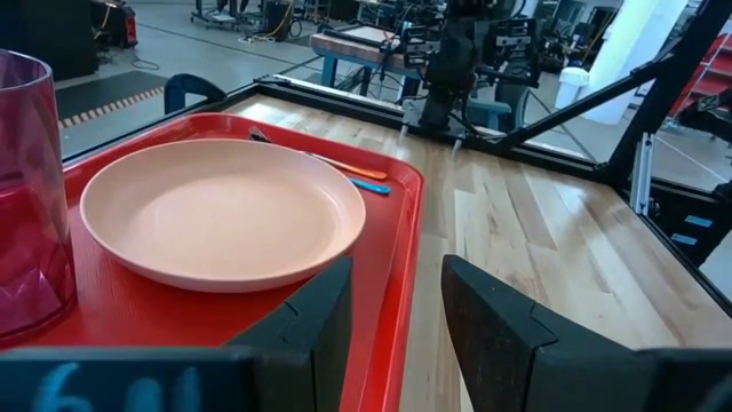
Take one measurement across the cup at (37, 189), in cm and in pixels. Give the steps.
Real size: about 17.0 cm
Opposite edges: (37, 61), (37, 331)
Apparent size = 331 - 61 = 270 px
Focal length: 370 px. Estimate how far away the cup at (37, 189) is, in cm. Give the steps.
Distance = focal length * real size / apparent size = 370 * 17.0 / 270 = 23.3 cm
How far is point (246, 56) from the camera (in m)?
4.424
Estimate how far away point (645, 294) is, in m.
0.423
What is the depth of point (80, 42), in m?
2.956
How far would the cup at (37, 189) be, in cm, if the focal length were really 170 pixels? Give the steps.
Distance = focal length * real size / apparent size = 170 * 17.0 / 270 = 10.7 cm
